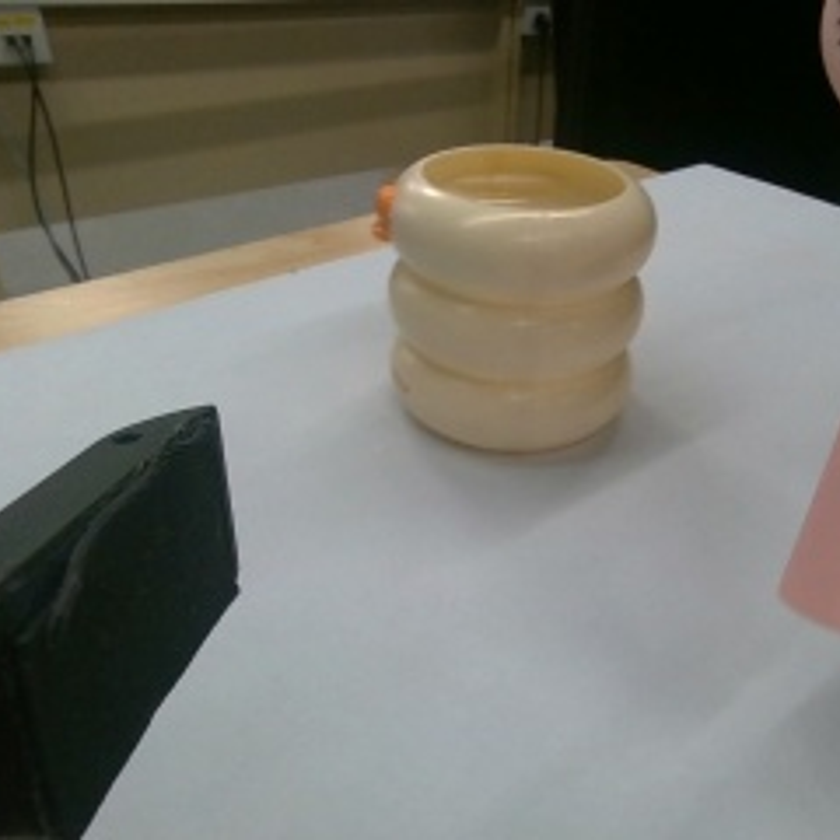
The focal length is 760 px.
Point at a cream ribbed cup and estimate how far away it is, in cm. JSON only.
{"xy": [523, 218], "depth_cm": 25.6}
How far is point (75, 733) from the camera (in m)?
0.06
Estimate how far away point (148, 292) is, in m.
0.45
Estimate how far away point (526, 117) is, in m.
1.86
